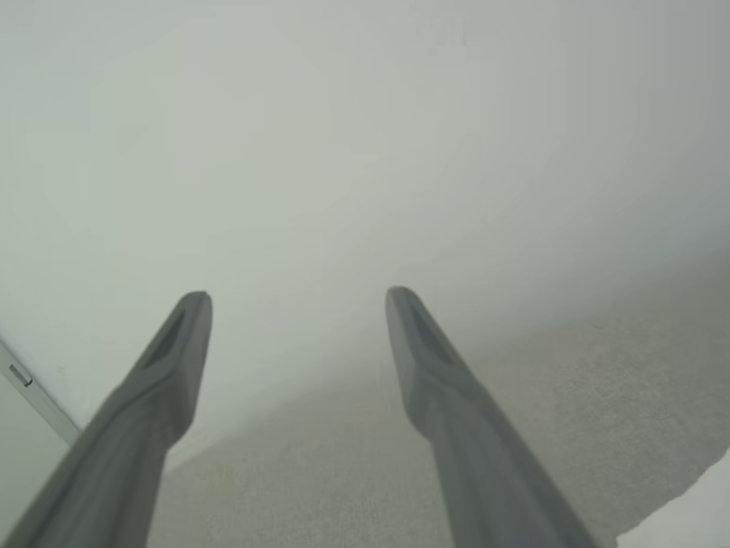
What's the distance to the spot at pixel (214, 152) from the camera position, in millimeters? 472mm
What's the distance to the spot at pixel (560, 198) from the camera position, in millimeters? 522mm
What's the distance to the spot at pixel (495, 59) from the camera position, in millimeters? 459mm
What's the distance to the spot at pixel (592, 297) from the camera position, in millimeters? 573mm
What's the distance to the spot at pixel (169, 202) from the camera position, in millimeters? 490mm
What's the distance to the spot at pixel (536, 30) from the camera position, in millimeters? 451mm
